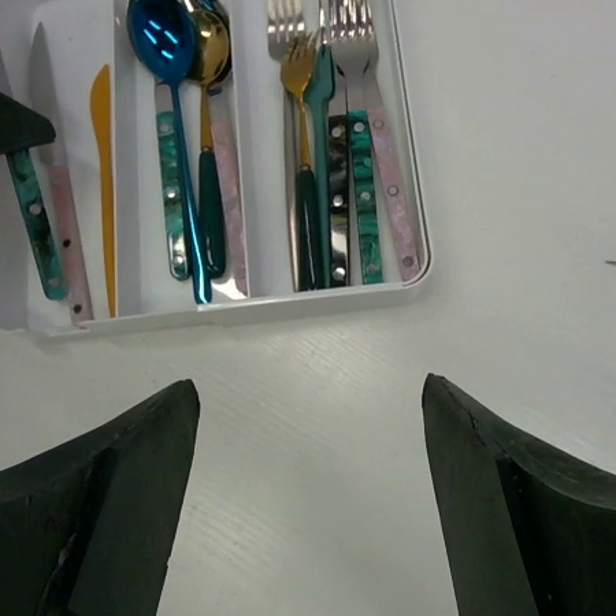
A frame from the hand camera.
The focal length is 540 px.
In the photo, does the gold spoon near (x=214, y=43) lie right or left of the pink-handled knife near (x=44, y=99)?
right
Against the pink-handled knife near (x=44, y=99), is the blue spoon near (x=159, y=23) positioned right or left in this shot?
right
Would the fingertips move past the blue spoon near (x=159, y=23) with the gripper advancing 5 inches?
no
